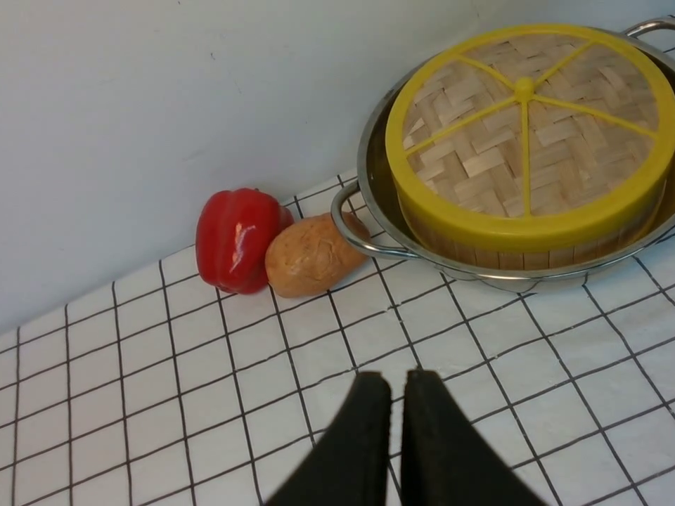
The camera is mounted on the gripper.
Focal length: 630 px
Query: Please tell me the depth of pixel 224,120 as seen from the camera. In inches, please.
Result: Roughly 21.2 inches from the viewpoint.
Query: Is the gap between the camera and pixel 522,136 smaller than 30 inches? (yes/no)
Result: yes
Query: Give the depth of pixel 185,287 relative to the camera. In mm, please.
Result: Estimated at 581 millimetres.
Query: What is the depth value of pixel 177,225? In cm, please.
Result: Estimated at 59.7 centimetres.
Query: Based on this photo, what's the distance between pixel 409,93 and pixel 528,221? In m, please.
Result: 0.157 metres
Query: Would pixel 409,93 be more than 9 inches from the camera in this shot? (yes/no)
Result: yes
